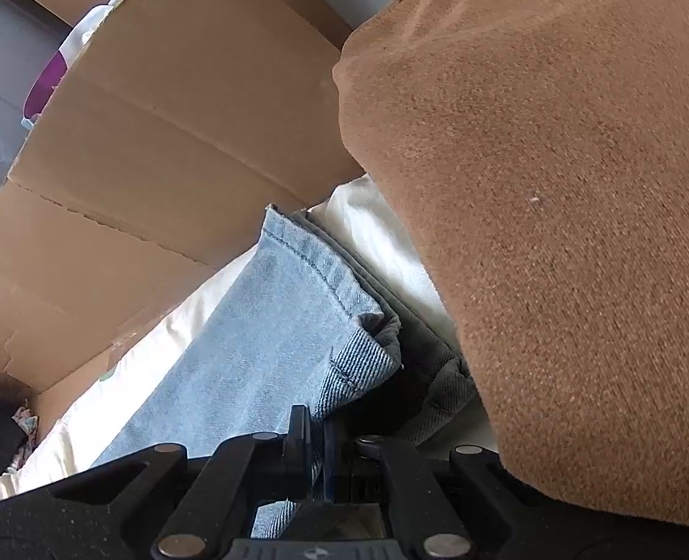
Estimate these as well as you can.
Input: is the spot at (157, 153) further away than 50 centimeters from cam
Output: No
